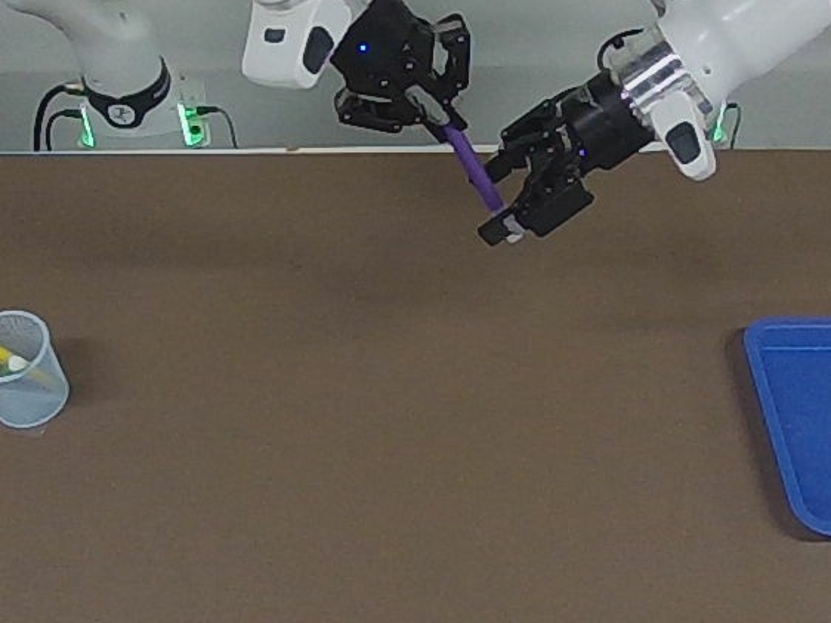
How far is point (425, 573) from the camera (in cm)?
90.3
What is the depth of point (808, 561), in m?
0.911
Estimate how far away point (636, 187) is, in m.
1.214
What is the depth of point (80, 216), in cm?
116.9
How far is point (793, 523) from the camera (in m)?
0.930
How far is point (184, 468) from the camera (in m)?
0.964
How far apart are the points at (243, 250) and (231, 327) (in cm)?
11.8
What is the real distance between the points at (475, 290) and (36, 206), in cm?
57.7
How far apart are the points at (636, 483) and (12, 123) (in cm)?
158.8
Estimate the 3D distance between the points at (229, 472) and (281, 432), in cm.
7.0
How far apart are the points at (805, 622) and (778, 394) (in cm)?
25.1
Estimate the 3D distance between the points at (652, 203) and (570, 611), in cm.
56.5
